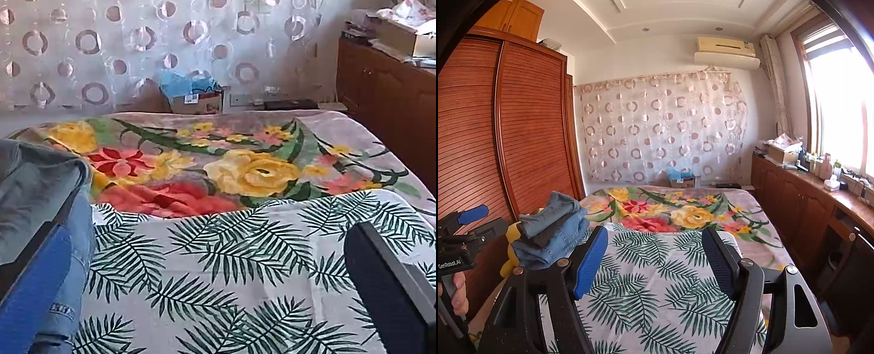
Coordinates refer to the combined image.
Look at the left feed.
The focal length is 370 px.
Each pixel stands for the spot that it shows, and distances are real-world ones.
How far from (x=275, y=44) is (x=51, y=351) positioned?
2.14 meters

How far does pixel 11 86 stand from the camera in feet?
6.45

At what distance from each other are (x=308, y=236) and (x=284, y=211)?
7.0 cm

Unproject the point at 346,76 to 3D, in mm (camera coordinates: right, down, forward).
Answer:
(828, -630, 2246)

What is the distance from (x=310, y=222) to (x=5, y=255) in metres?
0.43

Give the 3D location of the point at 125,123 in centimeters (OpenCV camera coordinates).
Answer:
(-37.2, -20.8, 145.6)

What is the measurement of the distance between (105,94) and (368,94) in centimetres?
156.3

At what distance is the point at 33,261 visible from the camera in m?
0.09

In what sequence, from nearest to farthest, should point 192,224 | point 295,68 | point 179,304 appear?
1. point 179,304
2. point 192,224
3. point 295,68

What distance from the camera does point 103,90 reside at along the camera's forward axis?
2095mm

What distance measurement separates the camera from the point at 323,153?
52.13 inches

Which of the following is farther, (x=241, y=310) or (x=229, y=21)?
(x=229, y=21)

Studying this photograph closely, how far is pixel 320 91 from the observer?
92.51 inches

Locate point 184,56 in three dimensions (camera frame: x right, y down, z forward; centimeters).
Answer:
(-19.4, -70.5, 210.9)

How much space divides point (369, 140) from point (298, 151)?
32.9 centimetres

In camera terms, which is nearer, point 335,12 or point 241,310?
point 241,310

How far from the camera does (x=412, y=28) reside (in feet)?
5.35

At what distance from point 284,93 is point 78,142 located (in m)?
1.44

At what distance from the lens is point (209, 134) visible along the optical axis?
4.769 ft

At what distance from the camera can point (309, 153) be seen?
1334mm

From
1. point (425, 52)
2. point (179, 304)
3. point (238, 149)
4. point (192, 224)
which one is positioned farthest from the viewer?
point (425, 52)

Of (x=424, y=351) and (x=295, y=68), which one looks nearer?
(x=424, y=351)

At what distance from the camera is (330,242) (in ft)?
1.72
